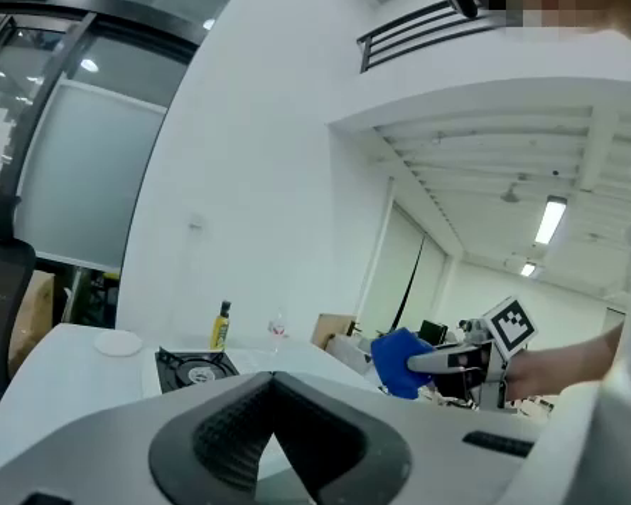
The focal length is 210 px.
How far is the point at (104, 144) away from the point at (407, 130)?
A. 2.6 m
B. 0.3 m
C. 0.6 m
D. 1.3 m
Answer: A
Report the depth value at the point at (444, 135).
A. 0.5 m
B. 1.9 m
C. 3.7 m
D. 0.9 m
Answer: B
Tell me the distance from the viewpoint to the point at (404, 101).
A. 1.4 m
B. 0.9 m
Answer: A
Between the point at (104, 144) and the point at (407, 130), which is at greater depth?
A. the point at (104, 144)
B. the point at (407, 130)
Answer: B
